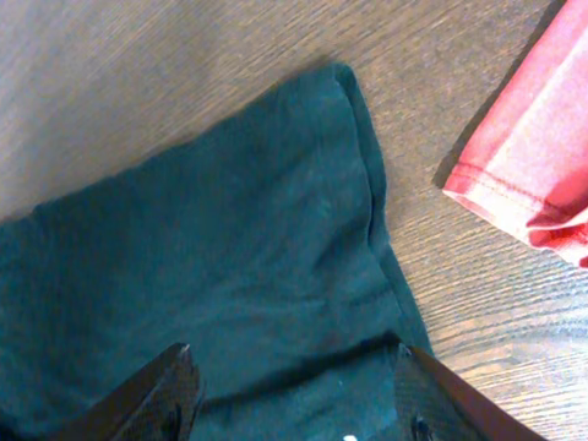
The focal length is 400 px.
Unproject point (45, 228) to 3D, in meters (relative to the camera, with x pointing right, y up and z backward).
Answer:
(-0.204, -0.007, -0.325)

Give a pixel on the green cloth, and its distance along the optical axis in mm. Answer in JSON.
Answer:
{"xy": [177, 256], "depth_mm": 273}

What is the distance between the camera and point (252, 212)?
0.804 feet

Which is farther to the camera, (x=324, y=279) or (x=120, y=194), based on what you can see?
(x=120, y=194)

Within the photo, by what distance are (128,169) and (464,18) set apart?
0.759ft

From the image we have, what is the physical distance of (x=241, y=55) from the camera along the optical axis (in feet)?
0.789

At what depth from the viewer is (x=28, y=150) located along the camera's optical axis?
1.078ft

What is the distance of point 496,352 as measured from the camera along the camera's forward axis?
0.199 meters

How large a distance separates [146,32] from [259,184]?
13.5 centimetres

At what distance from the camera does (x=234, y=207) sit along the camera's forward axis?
0.250 m

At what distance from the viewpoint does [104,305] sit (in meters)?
0.307

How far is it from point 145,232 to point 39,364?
181 millimetres

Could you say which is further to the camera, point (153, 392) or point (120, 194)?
point (120, 194)

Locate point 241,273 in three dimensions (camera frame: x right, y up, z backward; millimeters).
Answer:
(-33, -34, -253)

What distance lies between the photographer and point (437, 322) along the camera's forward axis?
0.210 m

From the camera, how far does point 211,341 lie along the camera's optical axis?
26.9cm

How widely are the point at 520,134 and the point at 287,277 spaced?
14.3 cm

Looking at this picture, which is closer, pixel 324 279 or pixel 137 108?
pixel 324 279
